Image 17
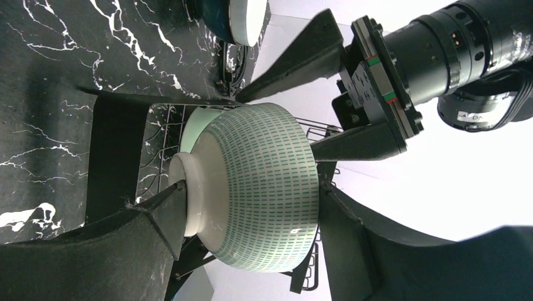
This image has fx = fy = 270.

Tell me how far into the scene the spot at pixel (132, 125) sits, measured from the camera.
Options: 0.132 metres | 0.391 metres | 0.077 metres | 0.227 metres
0.227 metres
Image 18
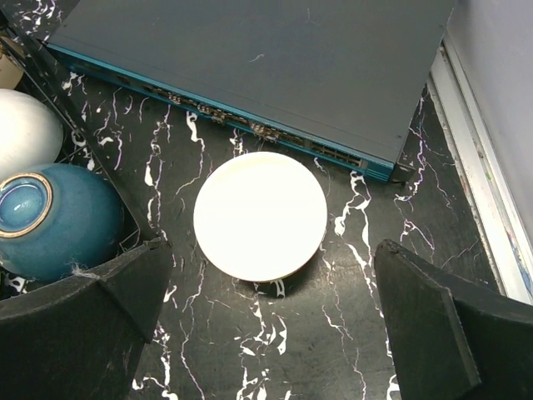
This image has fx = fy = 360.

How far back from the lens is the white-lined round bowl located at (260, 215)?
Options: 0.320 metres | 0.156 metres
0.320 metres
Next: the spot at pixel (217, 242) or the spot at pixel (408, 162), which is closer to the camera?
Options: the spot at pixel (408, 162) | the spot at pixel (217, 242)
the spot at pixel (217, 242)
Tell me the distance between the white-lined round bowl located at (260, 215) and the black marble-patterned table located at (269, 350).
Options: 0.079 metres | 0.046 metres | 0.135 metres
0.135 metres
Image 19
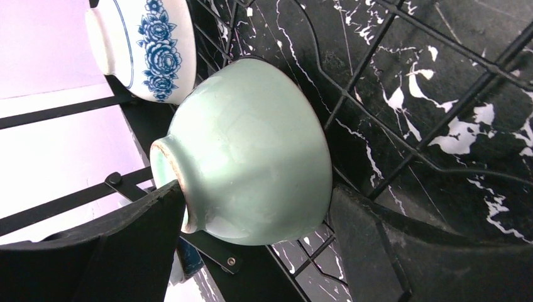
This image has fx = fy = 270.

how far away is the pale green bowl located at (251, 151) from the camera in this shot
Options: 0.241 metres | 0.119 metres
0.119 metres
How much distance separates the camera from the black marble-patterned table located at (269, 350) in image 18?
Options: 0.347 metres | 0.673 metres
0.347 metres
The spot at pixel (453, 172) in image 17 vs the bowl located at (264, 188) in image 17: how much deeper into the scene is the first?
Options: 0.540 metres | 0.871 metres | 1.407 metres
0.540 metres
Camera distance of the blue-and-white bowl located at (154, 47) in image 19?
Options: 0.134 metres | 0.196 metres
0.196 metres
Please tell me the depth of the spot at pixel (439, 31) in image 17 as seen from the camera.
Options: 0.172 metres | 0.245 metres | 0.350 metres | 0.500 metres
0.172 metres
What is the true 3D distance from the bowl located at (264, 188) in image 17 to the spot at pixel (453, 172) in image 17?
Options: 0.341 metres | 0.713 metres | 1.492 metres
0.713 metres
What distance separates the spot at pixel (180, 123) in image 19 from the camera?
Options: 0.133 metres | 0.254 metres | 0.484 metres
0.133 metres
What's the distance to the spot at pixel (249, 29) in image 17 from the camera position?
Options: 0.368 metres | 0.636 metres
0.368 metres
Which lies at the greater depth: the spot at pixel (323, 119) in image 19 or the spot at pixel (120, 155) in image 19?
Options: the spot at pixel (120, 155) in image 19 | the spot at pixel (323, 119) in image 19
the spot at pixel (120, 155) in image 19
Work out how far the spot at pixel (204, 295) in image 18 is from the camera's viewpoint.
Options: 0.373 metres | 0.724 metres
0.373 metres
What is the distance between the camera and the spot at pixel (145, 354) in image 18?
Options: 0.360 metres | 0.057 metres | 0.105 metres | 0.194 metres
0.360 metres
